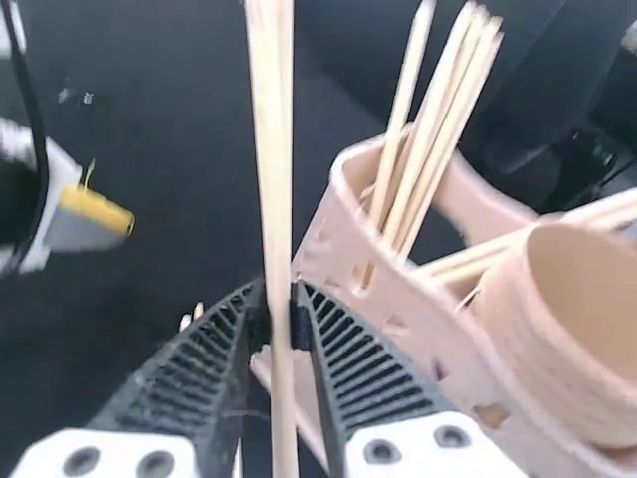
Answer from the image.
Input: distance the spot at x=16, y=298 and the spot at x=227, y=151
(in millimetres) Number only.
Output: 197
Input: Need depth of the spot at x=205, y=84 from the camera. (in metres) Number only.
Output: 0.449
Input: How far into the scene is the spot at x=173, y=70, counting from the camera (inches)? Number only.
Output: 17.6
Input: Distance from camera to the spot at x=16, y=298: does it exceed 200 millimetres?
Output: Yes
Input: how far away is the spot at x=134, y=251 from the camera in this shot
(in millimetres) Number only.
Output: 307
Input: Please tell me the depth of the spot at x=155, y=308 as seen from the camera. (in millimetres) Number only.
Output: 288
